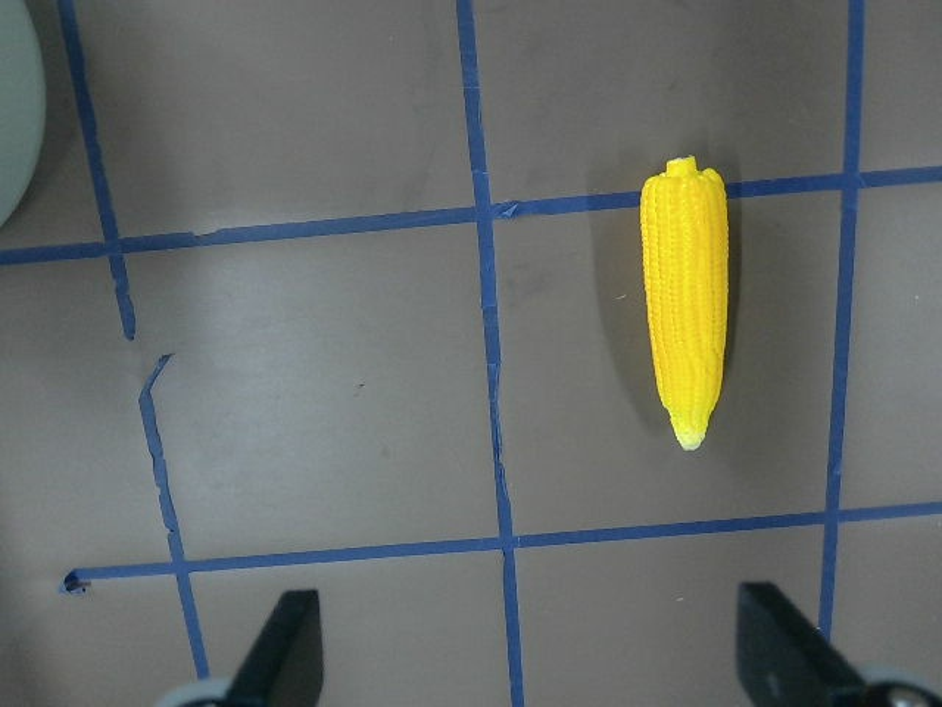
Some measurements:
In reality, the corn at pixel (685, 229) is 5 centimeters wide.
The distance between the lens and the corn at pixel (685, 229) is 40 centimeters.
The physical length of the corn at pixel (685, 229) comes to roughly 19 centimeters.
